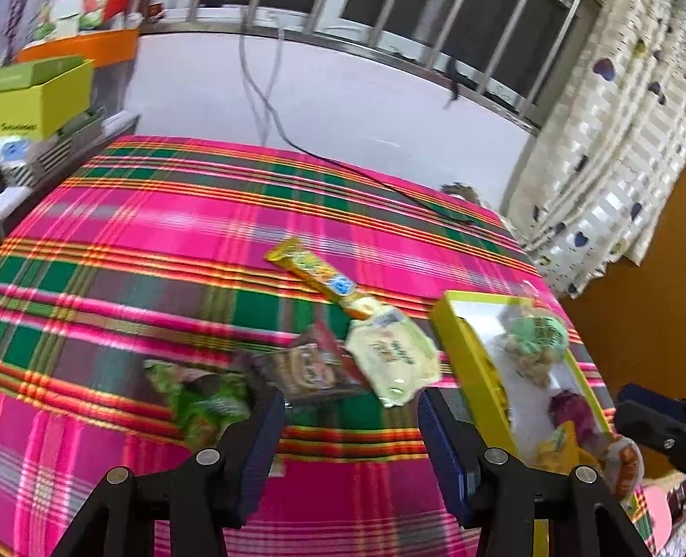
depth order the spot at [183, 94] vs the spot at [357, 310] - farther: The spot at [183, 94]
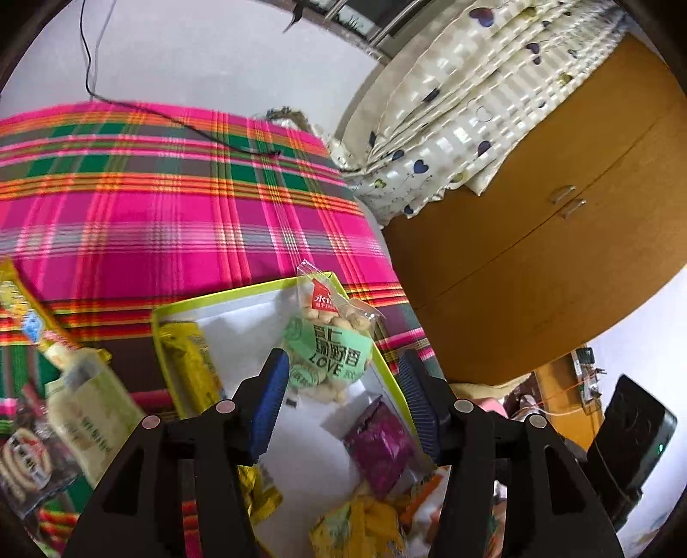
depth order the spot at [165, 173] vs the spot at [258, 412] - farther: The spot at [165, 173]
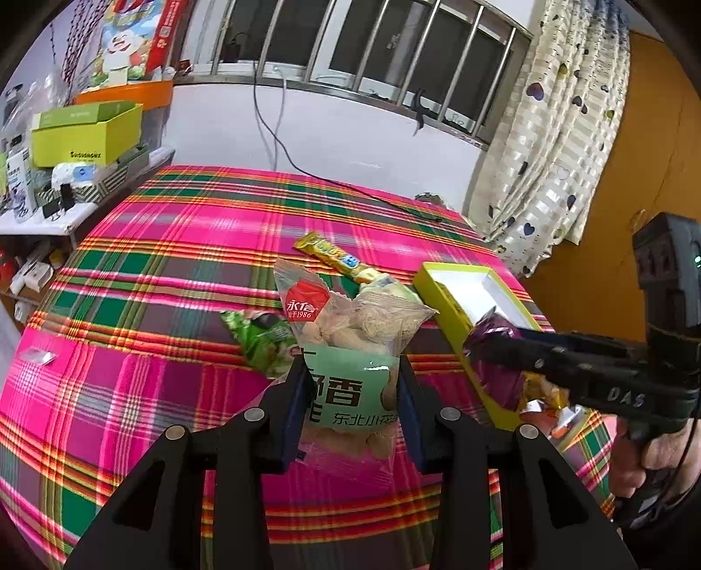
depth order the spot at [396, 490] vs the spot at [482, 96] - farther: The spot at [482, 96]
